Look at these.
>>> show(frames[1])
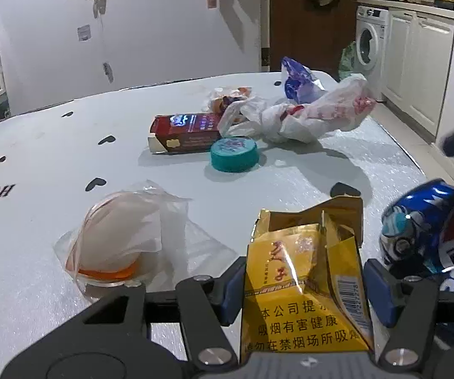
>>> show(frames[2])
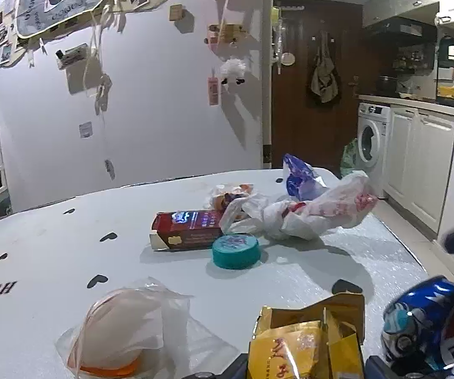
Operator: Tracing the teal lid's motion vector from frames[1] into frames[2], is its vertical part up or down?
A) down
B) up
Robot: A)
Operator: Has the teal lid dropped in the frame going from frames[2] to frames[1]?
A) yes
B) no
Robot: B)
